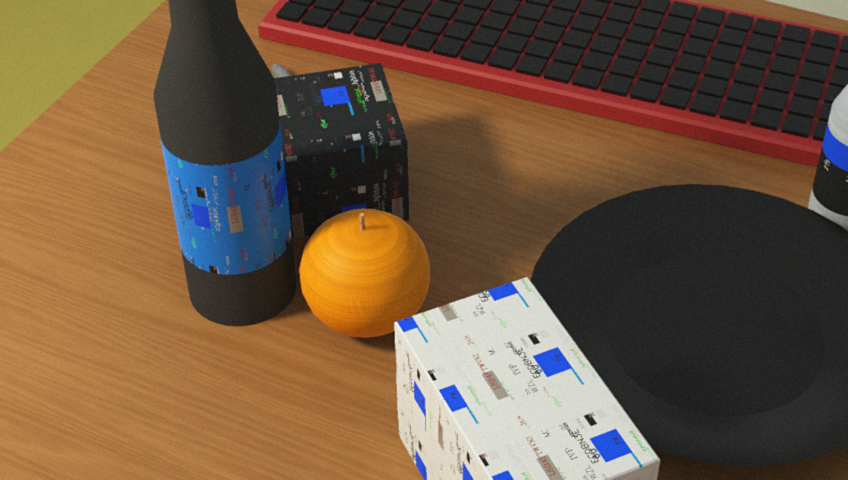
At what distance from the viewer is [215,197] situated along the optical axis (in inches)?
27.45

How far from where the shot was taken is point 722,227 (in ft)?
2.621

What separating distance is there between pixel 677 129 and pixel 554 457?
1.113 feet

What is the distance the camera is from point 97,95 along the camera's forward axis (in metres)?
0.912

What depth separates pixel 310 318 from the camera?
0.766m

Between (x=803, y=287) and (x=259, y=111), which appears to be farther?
(x=803, y=287)

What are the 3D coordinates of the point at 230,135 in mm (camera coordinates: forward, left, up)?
(672, 93, 50)

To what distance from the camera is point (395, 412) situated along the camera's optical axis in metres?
0.718

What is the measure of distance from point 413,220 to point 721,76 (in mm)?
227

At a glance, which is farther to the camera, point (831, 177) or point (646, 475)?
point (831, 177)

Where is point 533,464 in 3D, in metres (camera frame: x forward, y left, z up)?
(0.588, -0.046, -0.094)

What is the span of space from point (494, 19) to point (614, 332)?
0.279 m

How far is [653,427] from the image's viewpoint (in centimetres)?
69.0

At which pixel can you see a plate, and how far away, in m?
(710, 319), 0.757 m

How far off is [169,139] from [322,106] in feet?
0.453

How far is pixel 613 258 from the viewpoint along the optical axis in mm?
784

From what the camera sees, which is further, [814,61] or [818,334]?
[814,61]

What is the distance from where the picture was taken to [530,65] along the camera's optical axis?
0.902 metres
